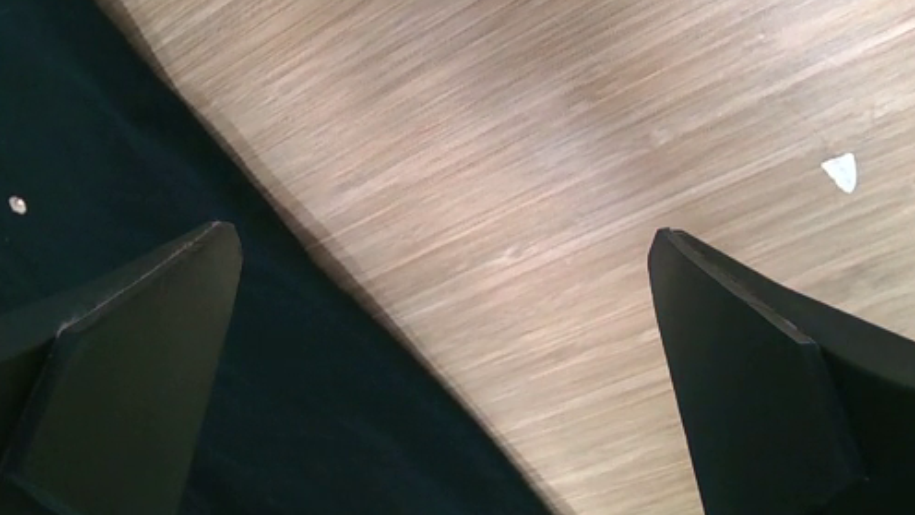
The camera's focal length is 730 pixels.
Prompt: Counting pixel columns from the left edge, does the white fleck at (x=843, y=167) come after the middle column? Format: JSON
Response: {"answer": "yes"}

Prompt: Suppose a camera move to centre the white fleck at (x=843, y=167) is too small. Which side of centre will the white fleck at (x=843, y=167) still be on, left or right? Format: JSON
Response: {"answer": "right"}

